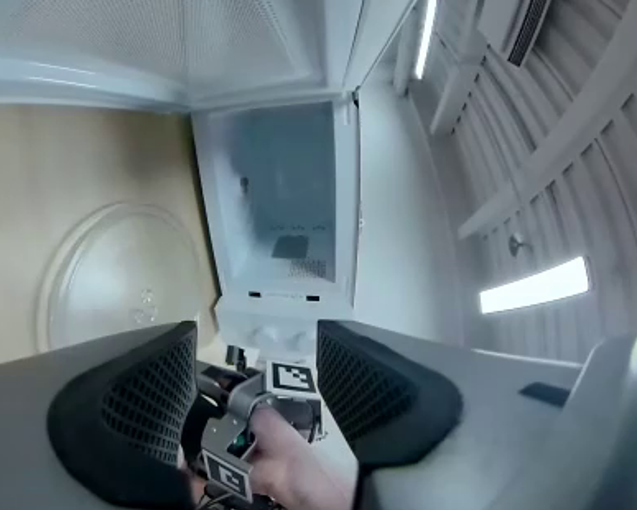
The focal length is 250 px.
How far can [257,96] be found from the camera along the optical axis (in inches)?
9.78

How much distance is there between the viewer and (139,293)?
24.6 centimetres

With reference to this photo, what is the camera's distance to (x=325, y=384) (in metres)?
0.107

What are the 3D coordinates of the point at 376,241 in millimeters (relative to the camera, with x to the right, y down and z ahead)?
(743, -169, 3276)

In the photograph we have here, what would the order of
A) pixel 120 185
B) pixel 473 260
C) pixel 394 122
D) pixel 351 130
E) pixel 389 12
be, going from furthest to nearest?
pixel 394 122 > pixel 473 260 > pixel 351 130 > pixel 120 185 > pixel 389 12

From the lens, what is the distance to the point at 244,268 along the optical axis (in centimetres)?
45.6

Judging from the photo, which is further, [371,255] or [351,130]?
[371,255]

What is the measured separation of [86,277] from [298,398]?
0.250 m

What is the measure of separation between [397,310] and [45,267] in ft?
10.591

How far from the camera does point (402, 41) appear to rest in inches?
119.85

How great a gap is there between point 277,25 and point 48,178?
8.06 inches

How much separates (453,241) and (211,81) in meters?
3.545

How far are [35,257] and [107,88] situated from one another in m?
0.147

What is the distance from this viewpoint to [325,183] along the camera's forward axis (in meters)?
0.572

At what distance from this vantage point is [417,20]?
2644 mm

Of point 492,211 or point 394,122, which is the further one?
point 394,122

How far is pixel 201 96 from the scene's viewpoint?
217 mm

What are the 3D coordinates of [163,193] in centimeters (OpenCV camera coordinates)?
(-20.0, -7.6, 27.6)

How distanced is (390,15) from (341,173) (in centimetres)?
24.2

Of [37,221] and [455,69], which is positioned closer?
[37,221]

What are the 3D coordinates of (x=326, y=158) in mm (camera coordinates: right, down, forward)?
(24, -218, 547)

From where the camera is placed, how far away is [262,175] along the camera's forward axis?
531 millimetres

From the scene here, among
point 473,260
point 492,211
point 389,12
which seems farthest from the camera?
point 473,260
